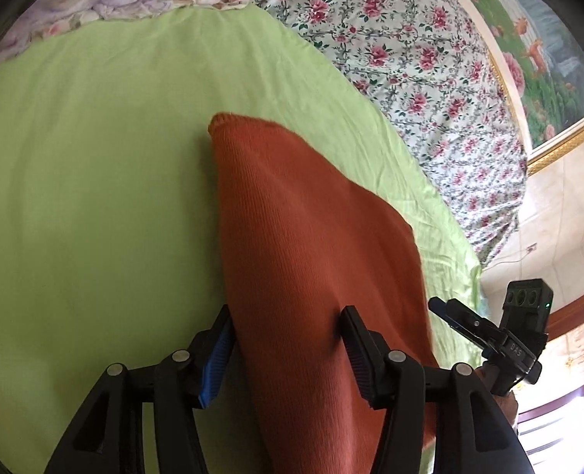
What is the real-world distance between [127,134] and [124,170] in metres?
0.034

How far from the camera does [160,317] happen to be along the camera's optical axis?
0.110 metres

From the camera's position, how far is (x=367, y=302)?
0.179 metres

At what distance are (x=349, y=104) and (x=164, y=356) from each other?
1.536ft

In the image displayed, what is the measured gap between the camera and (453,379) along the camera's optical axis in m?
0.061

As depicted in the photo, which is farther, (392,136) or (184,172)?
(392,136)

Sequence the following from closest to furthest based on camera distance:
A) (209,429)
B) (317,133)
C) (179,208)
(209,429), (179,208), (317,133)

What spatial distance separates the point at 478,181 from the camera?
1.955 ft

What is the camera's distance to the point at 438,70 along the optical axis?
34.9 centimetres

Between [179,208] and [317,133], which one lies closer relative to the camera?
[179,208]

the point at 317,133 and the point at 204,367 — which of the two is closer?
the point at 204,367

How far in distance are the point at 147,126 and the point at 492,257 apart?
1.247m

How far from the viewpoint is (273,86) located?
27.2 centimetres

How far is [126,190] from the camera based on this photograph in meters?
0.121

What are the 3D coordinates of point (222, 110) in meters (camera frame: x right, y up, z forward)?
(-0.066, 0.122, 0.200)

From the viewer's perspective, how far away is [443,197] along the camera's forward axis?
635 mm

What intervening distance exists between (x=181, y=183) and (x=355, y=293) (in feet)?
0.489

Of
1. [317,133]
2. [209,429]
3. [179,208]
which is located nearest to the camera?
[209,429]

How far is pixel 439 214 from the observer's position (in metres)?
0.605

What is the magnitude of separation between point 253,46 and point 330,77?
0.554ft

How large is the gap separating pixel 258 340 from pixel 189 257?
6.8 centimetres

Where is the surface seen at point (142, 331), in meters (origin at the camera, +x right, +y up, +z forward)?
(-0.078, -0.049, 0.099)

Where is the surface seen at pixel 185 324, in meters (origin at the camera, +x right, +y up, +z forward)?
(-0.059, -0.048, 0.117)
